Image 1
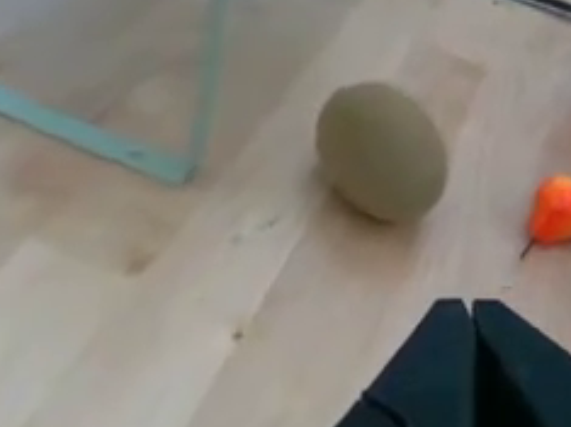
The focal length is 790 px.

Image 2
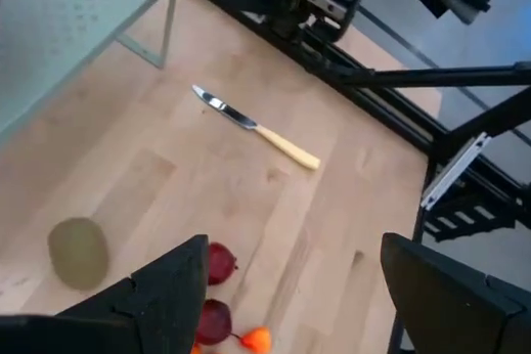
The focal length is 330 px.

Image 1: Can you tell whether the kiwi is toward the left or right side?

right

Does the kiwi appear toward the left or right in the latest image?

left

